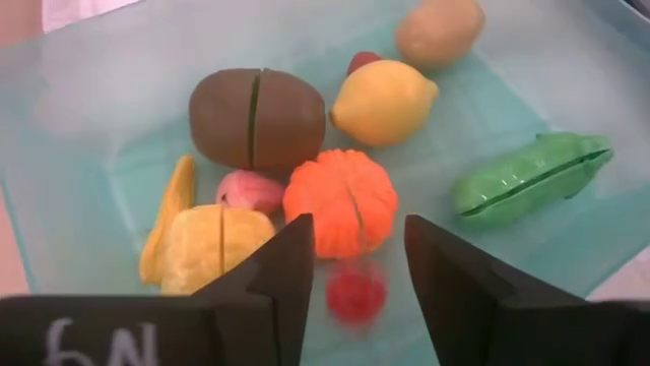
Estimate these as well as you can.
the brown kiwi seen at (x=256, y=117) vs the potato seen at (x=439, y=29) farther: the potato
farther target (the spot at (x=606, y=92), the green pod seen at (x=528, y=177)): the spot at (x=606, y=92)
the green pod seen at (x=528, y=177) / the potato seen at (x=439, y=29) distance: 3.7 inches
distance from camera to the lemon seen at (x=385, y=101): 6.3 inches
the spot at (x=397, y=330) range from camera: 6.0 inches
